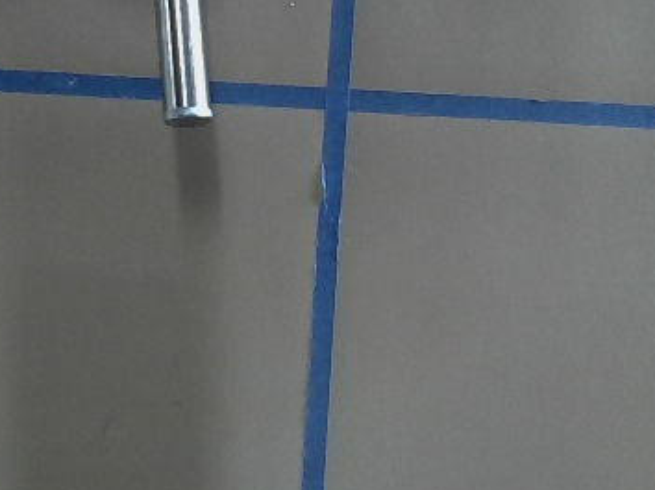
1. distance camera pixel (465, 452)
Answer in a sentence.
It's about 38.3 centimeters away.
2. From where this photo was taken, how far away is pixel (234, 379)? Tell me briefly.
38.1 centimeters or so.
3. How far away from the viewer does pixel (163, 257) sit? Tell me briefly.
Close to 37.8 centimeters.
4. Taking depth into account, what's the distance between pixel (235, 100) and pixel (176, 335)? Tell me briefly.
10.7 centimeters
